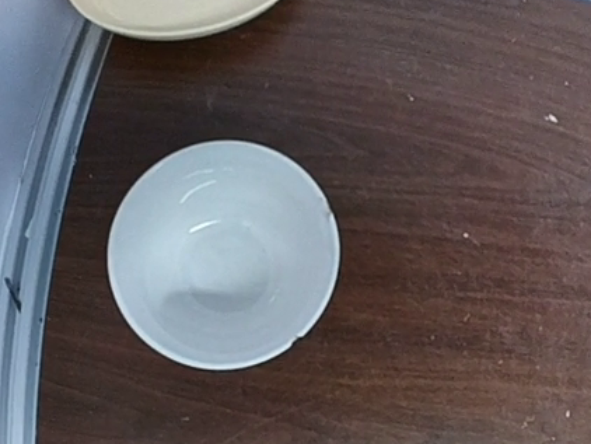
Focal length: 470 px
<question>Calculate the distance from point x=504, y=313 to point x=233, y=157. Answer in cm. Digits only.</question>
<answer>21</answer>
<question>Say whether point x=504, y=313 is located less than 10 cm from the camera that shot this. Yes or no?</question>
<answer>No.</answer>
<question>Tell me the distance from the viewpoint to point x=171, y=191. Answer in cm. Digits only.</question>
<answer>25</answer>
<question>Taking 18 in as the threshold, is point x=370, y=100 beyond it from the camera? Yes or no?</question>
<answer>No.</answer>
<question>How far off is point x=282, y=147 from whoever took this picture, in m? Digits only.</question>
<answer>0.32</answer>
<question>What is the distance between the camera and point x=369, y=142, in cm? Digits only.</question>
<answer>32</answer>
